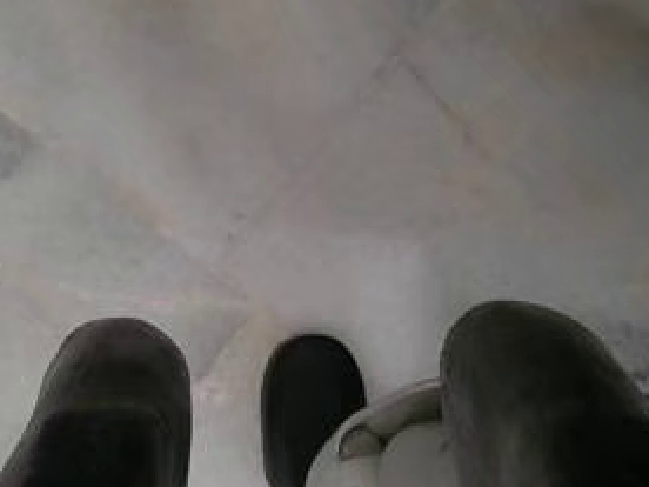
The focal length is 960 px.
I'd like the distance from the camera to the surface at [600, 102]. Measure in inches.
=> About 26.1 in
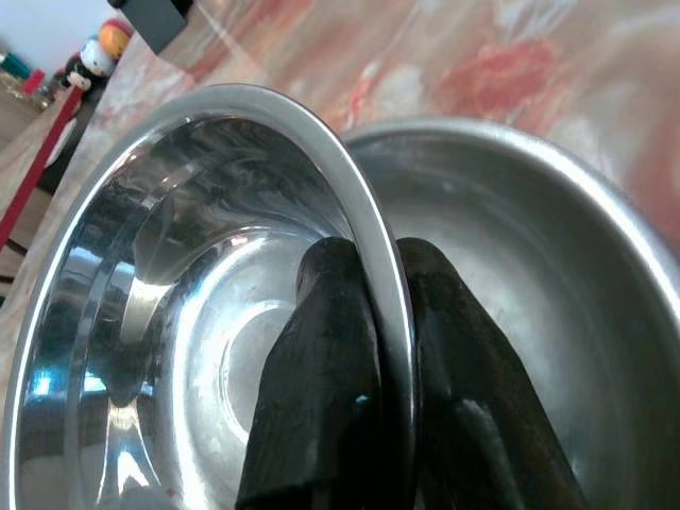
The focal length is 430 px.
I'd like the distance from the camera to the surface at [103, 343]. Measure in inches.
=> About 5.8 in
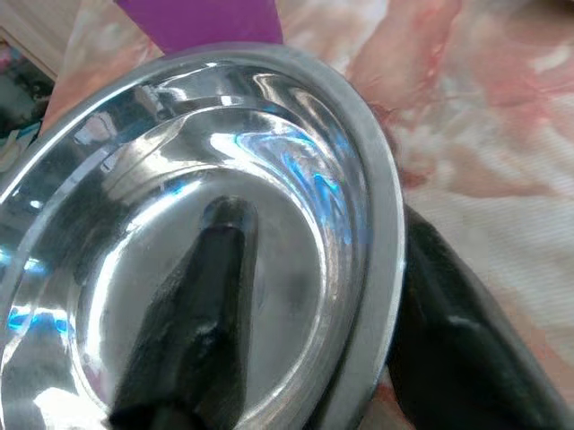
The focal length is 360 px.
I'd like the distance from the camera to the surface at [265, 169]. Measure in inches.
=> About 5.5 in
